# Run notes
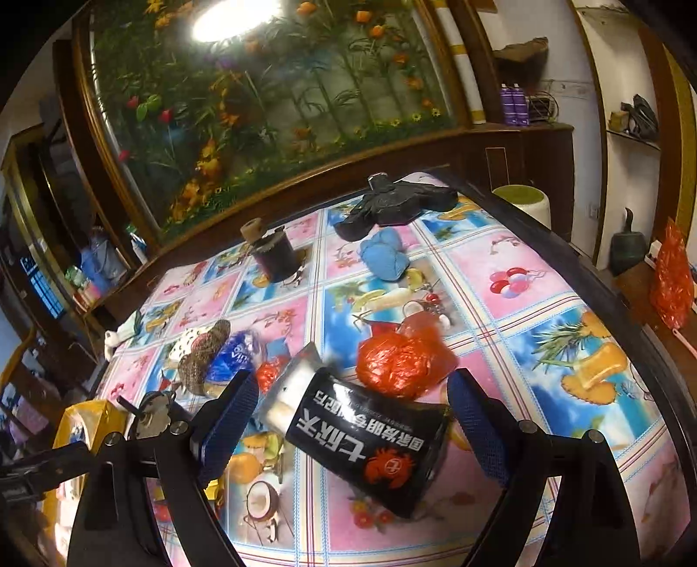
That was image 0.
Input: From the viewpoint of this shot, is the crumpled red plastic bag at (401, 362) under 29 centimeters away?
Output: yes
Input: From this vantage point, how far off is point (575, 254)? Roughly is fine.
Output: 21 centimeters
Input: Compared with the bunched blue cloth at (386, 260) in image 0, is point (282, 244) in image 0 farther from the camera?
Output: yes
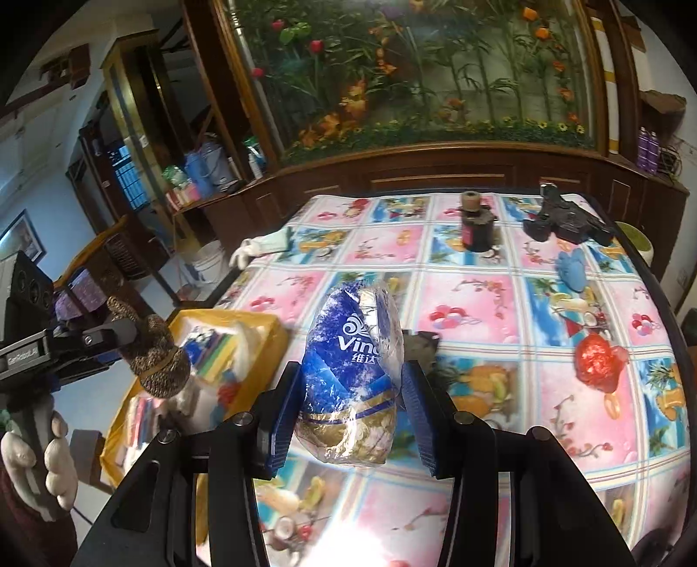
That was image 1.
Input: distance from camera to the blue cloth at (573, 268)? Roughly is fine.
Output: 27 centimeters
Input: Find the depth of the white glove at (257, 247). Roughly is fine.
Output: 53 centimeters
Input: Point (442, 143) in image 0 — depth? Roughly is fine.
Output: 104 centimeters
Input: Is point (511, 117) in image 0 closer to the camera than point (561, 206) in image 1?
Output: no
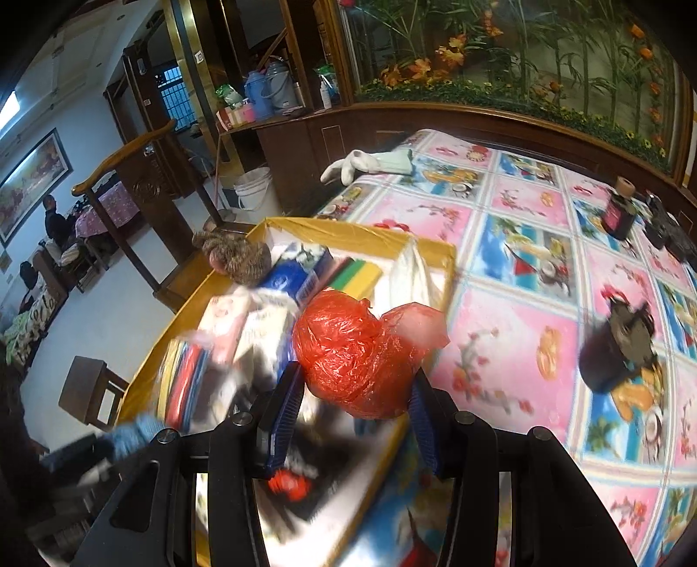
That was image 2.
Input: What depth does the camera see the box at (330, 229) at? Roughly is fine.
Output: 28 centimeters
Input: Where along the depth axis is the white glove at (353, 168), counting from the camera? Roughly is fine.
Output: 41 centimeters
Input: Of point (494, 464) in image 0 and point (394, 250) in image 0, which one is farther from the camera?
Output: point (394, 250) in image 0
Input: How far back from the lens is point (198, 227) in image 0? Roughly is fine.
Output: 119 centimeters
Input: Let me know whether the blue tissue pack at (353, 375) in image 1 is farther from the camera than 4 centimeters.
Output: yes
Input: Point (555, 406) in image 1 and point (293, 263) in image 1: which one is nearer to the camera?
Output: point (555, 406) in image 1
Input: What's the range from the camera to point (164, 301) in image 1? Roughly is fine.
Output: 223 centimeters
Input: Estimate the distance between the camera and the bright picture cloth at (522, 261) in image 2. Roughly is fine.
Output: 26 centimeters
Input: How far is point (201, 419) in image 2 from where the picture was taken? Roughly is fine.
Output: 18 centimeters
